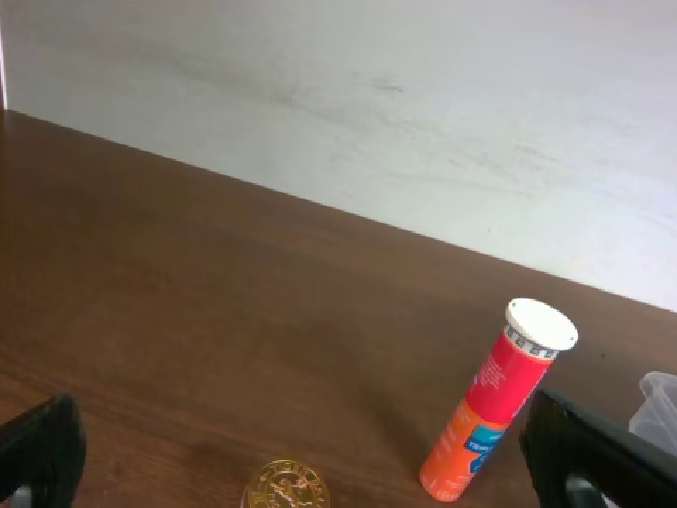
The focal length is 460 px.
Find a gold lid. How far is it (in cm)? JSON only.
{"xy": [287, 486], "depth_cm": 26.1}
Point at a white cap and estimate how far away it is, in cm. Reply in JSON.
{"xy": [540, 323], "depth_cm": 21.4}
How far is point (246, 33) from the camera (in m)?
0.556
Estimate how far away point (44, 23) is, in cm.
60.4
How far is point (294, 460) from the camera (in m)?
0.280
